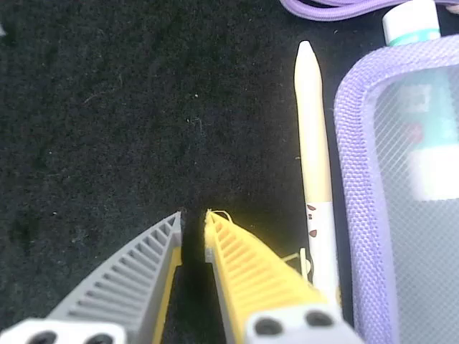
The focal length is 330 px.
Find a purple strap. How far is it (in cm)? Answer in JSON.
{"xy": [326, 13], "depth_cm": 15.5}
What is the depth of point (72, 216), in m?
0.148
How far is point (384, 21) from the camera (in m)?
0.155
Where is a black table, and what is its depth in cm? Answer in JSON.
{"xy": [108, 107], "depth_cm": 15.2}
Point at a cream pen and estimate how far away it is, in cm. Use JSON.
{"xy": [313, 143], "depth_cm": 14.6}
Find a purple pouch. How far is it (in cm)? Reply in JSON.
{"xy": [351, 180], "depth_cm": 14.3}
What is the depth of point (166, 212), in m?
0.149
